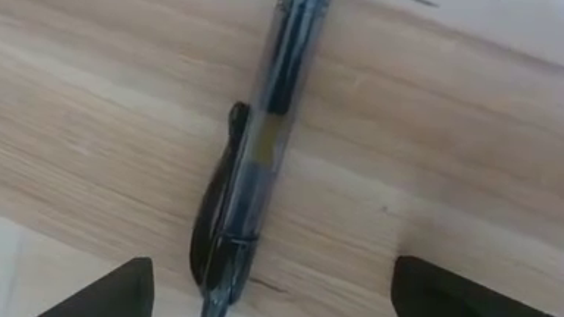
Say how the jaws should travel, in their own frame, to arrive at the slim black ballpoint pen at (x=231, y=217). Left 0.4 in; up 0.6 in; back 0.3 in
